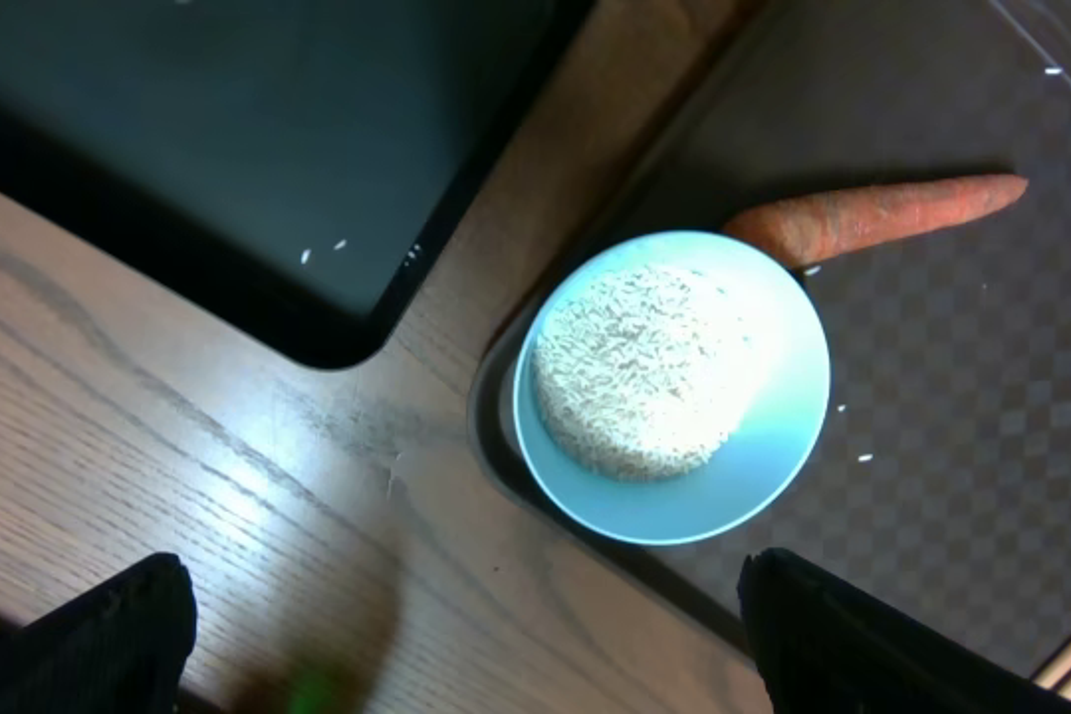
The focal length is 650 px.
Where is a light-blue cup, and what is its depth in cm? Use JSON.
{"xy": [671, 512], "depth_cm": 26.3}
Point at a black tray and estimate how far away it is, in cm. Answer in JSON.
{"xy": [861, 92], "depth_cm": 26.5}
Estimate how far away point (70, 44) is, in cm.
24.7
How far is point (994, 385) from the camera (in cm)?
29.5
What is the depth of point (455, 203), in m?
0.266
